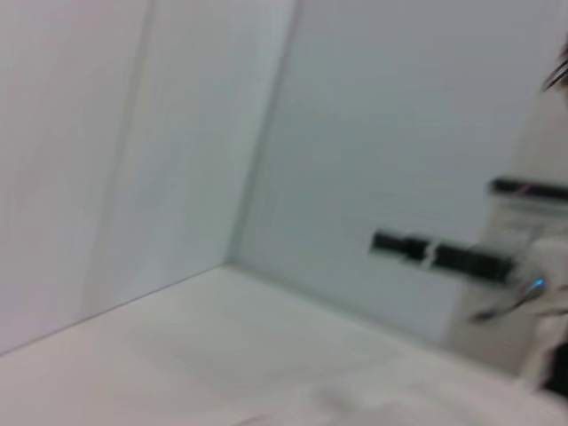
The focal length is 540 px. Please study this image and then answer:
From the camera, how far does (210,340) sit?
27.30 inches

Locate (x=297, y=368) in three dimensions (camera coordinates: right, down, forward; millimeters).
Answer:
(25, 195, 689)

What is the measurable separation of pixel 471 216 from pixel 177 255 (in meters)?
0.462

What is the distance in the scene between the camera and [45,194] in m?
0.513

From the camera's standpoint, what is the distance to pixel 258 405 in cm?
58.2

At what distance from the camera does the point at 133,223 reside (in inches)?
26.45

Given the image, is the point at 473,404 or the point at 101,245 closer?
the point at 101,245

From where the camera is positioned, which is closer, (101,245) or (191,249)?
(101,245)

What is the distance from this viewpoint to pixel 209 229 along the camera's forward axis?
0.885m

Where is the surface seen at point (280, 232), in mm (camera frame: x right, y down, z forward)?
(3, 30, 966)

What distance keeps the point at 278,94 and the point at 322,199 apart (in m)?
0.193

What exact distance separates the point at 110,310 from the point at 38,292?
5.64 inches

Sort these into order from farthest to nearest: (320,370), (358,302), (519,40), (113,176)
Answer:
(358,302) → (519,40) → (320,370) → (113,176)

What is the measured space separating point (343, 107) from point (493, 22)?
251 millimetres

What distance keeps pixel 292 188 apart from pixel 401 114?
22.1 cm

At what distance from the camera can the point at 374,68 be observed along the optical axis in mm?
865

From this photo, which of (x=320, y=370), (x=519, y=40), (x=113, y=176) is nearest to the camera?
(x=113, y=176)

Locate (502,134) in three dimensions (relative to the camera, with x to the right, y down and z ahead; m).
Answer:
(0.341, -0.123, 0.828)

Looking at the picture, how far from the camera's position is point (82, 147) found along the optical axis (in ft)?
1.765

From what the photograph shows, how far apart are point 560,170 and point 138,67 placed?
1.597 meters

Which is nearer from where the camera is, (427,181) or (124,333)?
(124,333)

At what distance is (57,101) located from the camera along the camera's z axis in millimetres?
485

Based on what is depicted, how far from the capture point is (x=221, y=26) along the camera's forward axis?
0.696 meters
